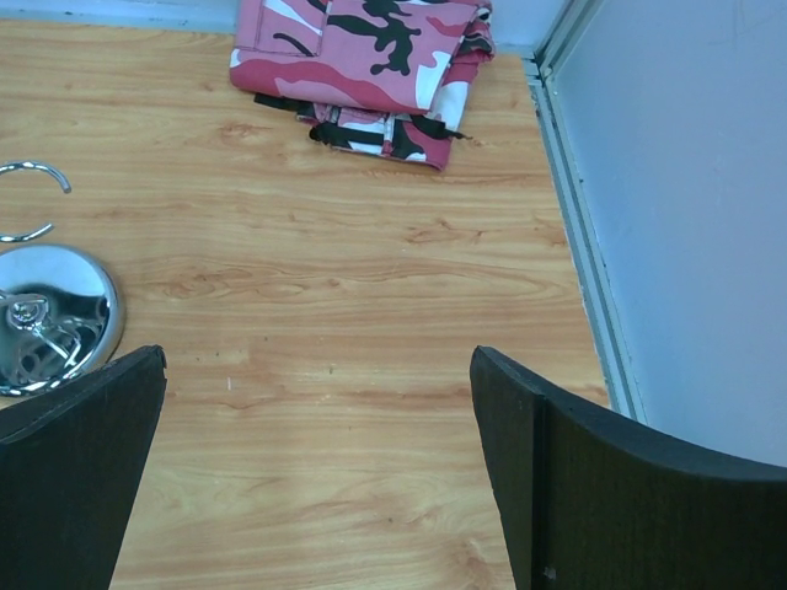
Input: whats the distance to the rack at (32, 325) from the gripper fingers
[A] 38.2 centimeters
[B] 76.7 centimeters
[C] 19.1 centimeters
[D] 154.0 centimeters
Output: A
